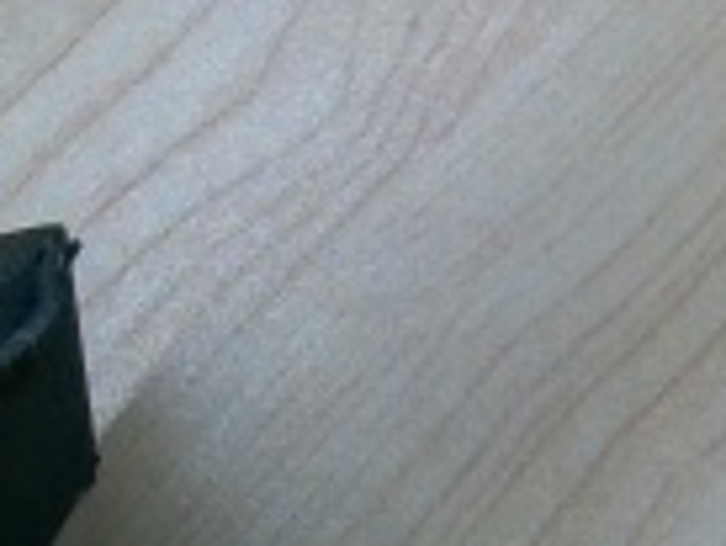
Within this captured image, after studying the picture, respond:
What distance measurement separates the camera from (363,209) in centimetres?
11.4

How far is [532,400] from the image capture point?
4.15 inches

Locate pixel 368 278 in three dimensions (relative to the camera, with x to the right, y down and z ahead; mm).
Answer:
(1, 1, 111)

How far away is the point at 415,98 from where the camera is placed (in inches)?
4.64

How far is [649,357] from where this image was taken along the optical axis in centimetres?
10.6

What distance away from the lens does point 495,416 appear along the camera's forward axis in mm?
105

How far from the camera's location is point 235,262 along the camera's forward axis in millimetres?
113

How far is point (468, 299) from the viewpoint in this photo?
0.359ft

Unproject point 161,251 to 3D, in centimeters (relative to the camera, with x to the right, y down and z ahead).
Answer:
(-1.9, -0.2, 11.4)

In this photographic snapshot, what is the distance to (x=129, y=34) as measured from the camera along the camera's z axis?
0.413 feet

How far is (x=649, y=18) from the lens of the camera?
0.120m

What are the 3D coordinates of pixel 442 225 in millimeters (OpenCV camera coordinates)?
(8, -5, 112)
